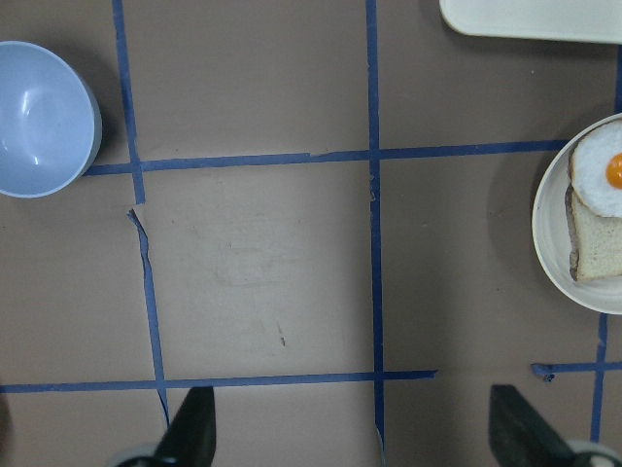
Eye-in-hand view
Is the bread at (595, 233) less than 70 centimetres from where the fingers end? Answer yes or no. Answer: Yes
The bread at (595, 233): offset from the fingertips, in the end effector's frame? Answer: 26.2 centimetres to the right, 2.7 centimetres up, 28.9 centimetres forward
